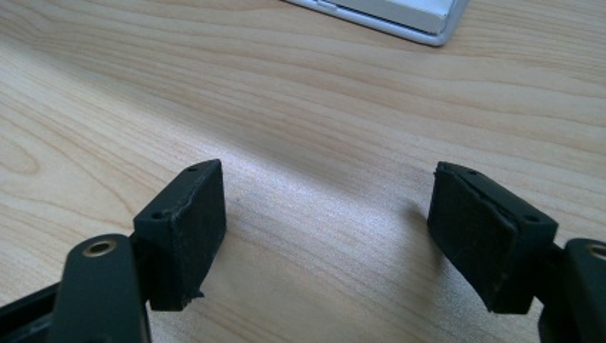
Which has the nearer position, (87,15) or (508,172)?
(508,172)

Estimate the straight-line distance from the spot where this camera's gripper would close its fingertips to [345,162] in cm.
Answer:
1.3

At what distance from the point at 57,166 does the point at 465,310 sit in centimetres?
14.9

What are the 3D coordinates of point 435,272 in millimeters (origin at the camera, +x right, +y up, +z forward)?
(42, -32, 98)

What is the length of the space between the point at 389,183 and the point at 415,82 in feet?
0.172

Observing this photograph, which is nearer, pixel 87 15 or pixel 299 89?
pixel 299 89

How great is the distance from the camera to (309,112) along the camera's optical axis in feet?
0.420

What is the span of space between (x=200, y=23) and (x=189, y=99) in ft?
0.159

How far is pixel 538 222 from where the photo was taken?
0.205 ft

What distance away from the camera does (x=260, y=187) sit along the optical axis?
0.367 ft

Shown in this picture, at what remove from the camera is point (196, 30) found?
15.1cm

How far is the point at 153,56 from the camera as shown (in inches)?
5.62

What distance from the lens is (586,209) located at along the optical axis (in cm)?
10.9

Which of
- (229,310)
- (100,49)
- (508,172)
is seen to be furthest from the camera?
(100,49)

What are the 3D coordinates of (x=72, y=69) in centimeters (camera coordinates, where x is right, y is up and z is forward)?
(-10.4, 4.6, 13.9)

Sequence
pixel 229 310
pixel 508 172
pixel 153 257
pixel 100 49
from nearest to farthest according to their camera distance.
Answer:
pixel 153 257 → pixel 229 310 → pixel 508 172 → pixel 100 49

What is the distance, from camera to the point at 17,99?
5.13 inches

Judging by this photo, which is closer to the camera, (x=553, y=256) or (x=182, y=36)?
(x=553, y=256)

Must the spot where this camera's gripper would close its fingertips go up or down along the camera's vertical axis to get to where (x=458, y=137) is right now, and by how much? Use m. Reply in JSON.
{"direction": "up", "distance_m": 0.020}

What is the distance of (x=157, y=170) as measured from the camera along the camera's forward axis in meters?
0.115

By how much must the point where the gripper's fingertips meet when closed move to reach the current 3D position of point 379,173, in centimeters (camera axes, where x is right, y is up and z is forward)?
(2.0, 0.6, 0.2)

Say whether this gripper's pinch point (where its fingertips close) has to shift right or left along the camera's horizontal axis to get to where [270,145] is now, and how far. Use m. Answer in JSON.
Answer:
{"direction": "left", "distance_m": 0.021}

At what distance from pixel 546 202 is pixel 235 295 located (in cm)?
11.2

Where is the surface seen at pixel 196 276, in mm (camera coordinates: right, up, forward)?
(-24, -24, 70)

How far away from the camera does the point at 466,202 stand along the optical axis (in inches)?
3.07

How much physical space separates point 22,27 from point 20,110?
5.5 centimetres

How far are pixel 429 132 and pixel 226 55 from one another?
9.6 cm
